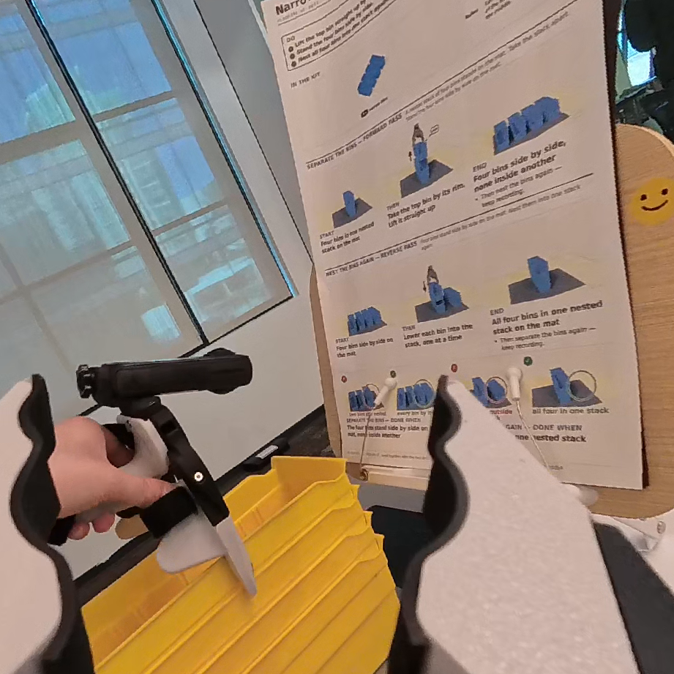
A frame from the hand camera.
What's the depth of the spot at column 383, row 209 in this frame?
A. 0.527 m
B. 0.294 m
A
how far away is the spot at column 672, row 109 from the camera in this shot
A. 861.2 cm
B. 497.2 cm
B
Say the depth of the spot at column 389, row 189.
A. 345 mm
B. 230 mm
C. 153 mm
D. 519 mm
D
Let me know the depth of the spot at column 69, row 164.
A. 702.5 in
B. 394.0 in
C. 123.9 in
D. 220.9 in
C
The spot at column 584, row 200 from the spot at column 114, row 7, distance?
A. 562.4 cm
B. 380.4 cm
B
